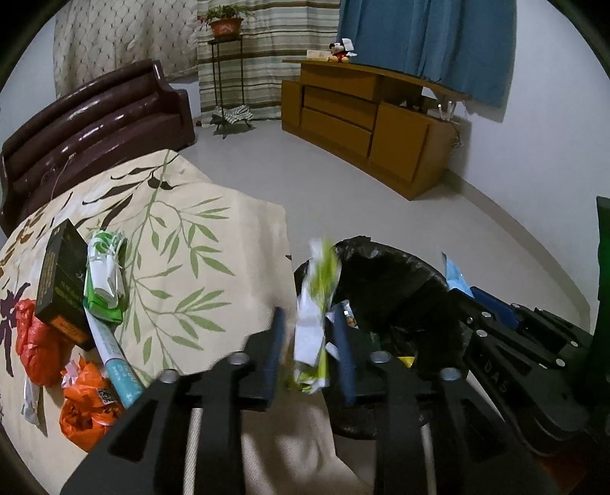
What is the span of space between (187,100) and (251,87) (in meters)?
0.639

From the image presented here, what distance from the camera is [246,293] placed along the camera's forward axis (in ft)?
0.456

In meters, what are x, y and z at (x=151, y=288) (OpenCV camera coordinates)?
(-0.107, 0.022, 0.133)

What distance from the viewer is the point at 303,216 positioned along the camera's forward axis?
109.8cm

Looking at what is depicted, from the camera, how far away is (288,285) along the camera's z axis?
0.180 meters

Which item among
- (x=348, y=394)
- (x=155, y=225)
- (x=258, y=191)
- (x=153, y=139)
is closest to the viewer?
(x=348, y=394)

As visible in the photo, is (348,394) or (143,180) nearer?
(348,394)

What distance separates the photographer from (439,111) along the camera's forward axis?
2.710 ft

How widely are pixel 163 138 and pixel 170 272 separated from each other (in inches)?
74.38

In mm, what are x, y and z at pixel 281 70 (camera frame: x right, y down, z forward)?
(-247, -1732, 1661)

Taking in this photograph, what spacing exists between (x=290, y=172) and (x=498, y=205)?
1.410 m

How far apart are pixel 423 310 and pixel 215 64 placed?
237.3 centimetres

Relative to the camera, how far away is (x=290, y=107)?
1.606 meters

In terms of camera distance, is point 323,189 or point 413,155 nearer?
point 413,155

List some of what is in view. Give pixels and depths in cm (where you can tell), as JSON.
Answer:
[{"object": "green-and-white packet", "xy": [104, 274]}, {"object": "red bag", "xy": [36, 338]}, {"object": "black-lined bin", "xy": [396, 289], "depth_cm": 31.1}, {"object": "light-blue packet", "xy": [455, 275], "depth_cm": 16.3}, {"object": "crumpled green-and-white wrapper", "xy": [316, 304], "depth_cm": 11.4}, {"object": "black box", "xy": [63, 281]}]

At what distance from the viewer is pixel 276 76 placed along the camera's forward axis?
1.704 metres

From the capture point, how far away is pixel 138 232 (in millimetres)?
170

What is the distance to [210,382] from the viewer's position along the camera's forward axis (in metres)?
0.063
